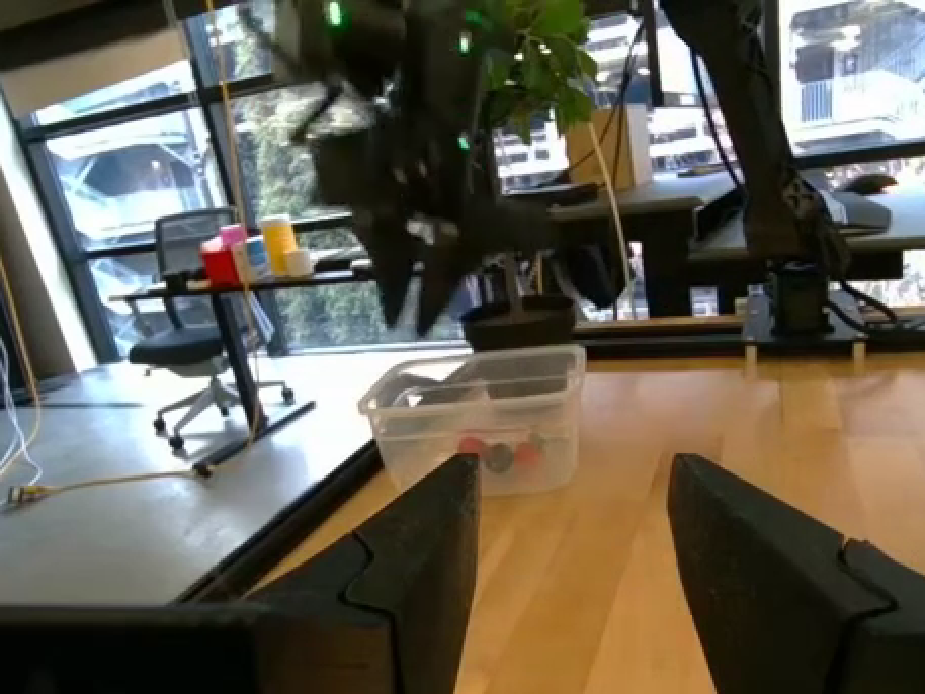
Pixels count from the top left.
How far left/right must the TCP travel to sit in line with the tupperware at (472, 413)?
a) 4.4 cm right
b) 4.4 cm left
b)

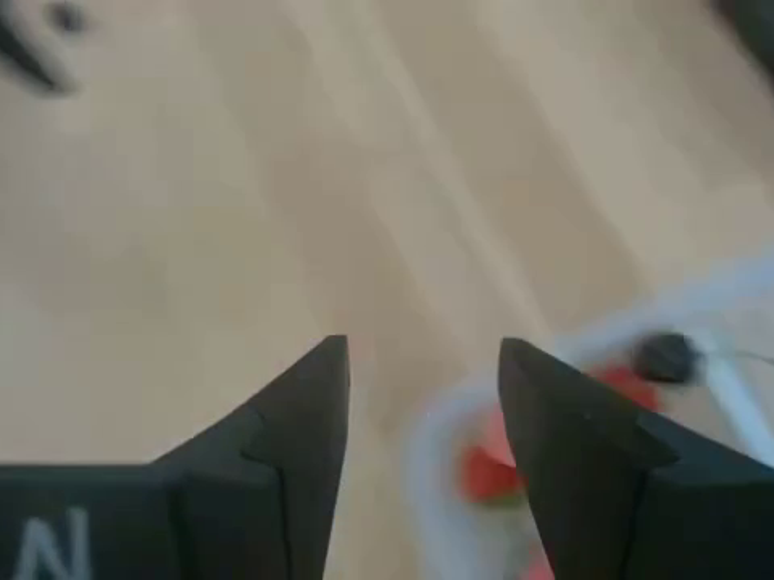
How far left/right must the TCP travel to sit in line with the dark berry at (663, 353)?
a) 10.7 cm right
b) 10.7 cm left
a)

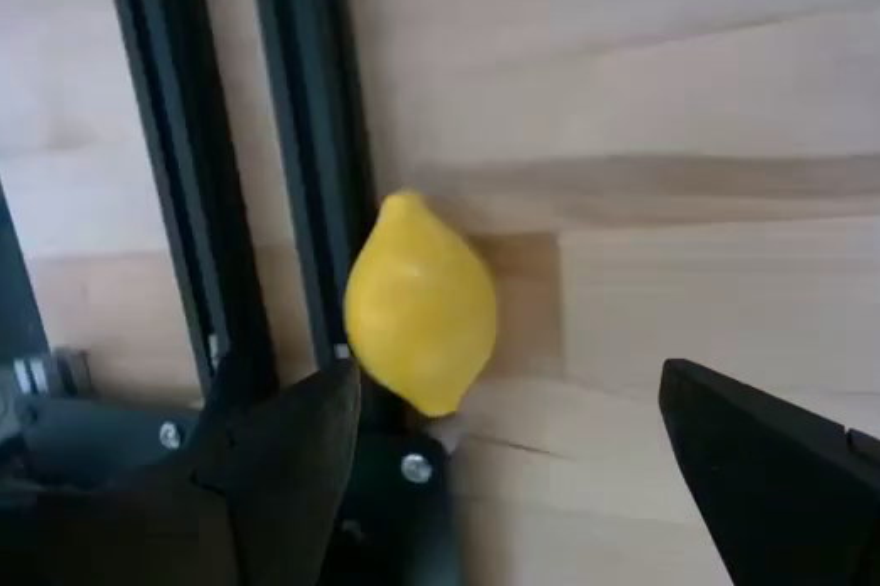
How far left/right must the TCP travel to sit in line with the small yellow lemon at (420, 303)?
1.8 cm left.

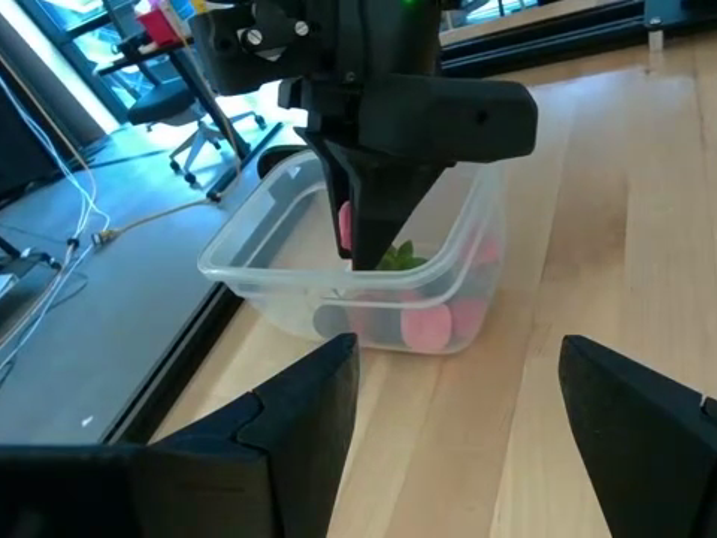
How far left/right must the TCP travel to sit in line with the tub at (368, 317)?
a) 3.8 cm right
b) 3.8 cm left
b)

